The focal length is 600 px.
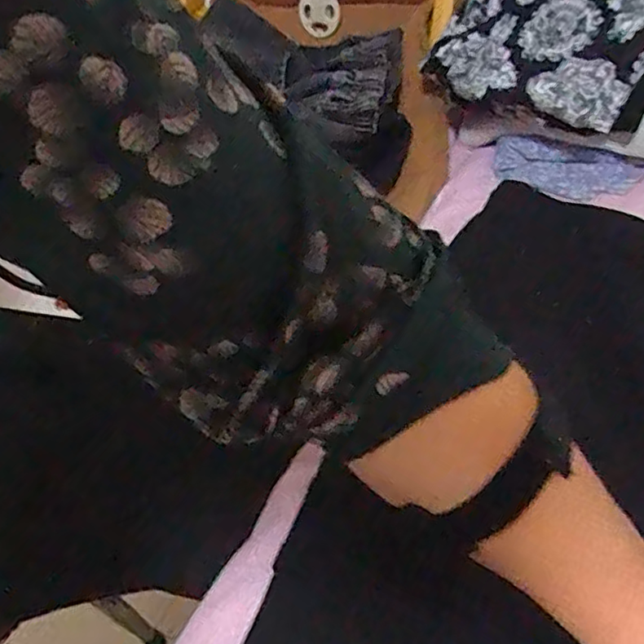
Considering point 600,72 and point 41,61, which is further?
point 600,72

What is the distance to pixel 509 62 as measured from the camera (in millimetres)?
558

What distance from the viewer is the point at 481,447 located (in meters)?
0.21

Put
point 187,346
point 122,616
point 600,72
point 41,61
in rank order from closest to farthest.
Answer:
point 41,61, point 187,346, point 600,72, point 122,616

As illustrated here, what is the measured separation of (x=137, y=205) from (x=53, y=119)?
0.03 metres

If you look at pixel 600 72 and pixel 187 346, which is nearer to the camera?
pixel 187 346

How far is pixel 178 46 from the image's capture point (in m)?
0.16

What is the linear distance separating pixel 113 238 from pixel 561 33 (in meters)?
0.53

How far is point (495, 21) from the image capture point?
0.56 m

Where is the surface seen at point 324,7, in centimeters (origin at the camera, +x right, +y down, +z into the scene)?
(0.4, -43.4, 80.4)

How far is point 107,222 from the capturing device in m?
0.17

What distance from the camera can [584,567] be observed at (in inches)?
9.15

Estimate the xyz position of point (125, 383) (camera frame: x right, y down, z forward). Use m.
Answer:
(-0.173, 0.054, 0.546)

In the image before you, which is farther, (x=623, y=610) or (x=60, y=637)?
(x=60, y=637)

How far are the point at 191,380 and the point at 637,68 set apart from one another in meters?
0.50

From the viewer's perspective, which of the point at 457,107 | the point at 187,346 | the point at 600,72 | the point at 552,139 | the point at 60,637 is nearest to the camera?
the point at 187,346

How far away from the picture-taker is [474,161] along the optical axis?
2.205 feet

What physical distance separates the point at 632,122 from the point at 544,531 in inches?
17.22

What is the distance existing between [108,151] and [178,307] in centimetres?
6.8

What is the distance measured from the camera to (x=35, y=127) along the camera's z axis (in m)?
0.15

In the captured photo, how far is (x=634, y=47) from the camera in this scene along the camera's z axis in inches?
19.80

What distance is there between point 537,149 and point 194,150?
51.2 centimetres

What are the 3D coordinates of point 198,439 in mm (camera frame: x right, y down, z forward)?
(-109, 104, 546)
